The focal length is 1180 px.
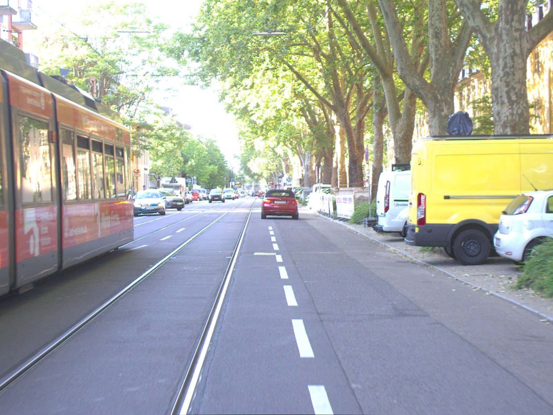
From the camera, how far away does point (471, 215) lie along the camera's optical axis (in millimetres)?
23132

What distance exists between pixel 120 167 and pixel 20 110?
9483mm

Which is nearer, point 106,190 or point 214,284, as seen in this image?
point 214,284

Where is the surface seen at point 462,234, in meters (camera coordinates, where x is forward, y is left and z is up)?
(23.21, -3.64, -0.53)

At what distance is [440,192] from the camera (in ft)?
76.0

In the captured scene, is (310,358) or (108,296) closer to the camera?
(310,358)

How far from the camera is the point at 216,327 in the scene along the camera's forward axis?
43.7 ft

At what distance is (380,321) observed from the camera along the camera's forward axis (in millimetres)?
13841

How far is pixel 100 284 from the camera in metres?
18.8

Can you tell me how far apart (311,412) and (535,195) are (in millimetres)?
13639

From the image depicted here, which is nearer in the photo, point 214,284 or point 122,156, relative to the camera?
point 214,284

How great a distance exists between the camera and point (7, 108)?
13728mm

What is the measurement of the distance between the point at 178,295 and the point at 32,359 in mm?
6136

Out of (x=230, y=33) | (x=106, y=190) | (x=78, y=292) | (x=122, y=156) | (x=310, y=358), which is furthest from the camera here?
(x=230, y=33)

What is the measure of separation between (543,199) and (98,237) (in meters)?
7.80

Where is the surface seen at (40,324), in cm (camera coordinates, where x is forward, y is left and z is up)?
(1360, 271, -134)

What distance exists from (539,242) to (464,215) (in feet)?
8.90

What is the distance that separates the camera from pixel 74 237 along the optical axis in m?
18.3

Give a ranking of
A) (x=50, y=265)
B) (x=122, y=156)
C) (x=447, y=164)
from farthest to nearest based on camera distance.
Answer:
(x=122, y=156)
(x=447, y=164)
(x=50, y=265)

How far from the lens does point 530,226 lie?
20.7 meters

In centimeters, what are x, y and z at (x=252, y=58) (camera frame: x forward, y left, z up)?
(6647, 134, 827)

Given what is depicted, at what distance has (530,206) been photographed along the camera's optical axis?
69.1 feet

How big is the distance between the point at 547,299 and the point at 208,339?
5832 millimetres
